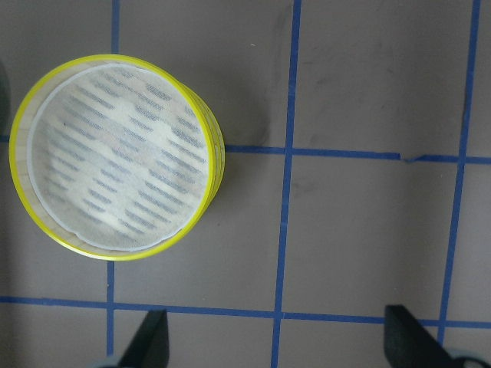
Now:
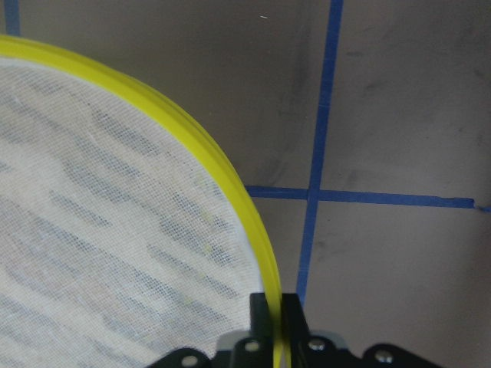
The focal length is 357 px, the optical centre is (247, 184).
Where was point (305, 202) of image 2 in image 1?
[284, 156]
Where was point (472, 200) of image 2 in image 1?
[399, 154]
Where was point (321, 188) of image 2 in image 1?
[293, 146]
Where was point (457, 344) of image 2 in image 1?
[405, 266]
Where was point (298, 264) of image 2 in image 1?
[281, 199]
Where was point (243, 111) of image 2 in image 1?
[242, 99]
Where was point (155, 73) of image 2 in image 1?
[191, 79]
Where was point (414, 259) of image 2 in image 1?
[362, 197]
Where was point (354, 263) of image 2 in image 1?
[320, 199]
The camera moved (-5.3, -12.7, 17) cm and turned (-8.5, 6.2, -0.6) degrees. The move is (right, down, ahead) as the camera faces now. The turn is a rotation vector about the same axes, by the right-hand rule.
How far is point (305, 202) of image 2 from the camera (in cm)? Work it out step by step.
In image 1: (284, 156)
Lens distortion: small
With the camera's turn undone = (284, 156) rotated by (8.5, -6.2, 0.6) degrees = (246, 102)
Disparity in y = 102 - 202 = -100 px
Pixels from centre = 102 - 184 = -82 px
Depth = (focal length * move down - pixels from centre * move ahead) / disparity = (357 * (-12.7) - (-82) * 17) / (-100) = (-4533.9 - (-1394)) / (-100) = -3139.9 / (-100) = 31.4 cm
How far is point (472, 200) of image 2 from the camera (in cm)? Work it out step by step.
In image 1: (399, 154)
Lens distortion: small
With the camera's turn undone = (399, 154) rotated by (8.5, -6.2, 0.6) degrees = (359, 103)
Disparity in x = 359 - 472 = -113 px
Pixels from centre = 359 - 247 = 112 px
Depth = (focal length * move right - pixels from centre * move ahead) / disparity = (357 * (-5.3) - 112 * 17) / (-113) = (-1892.1 - 1904) / (-113) = -3796.1 / (-113) = 33.6 cm
